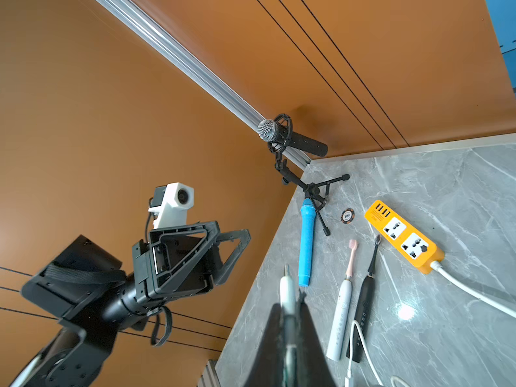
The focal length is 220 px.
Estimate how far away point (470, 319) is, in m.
0.305
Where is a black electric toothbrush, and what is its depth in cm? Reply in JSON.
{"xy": [367, 291], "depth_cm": 41.5}
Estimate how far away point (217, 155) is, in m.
0.715
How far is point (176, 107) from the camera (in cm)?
64.6
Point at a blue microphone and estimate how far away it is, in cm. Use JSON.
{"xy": [308, 212], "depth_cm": 63.0}
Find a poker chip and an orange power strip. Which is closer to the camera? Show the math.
Poker chip: at (347, 215), depth ≈ 56.5 cm
Orange power strip: at (419, 249), depth ≈ 37.0 cm
Comparison: 37.0 < 56.5
Closer to the camera: orange power strip
